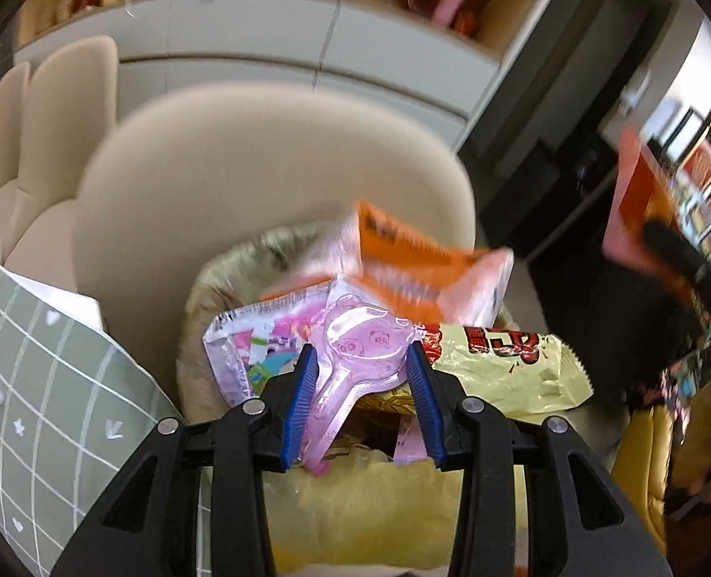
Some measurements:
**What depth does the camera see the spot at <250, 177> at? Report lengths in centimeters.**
Roughly 17.8 cm from the viewpoint.

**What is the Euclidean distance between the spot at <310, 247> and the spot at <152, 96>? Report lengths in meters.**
It's about 0.792 m.

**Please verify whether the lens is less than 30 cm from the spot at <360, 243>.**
Yep

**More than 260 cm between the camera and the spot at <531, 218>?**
Nope

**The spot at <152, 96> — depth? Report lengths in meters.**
About 0.518 m.

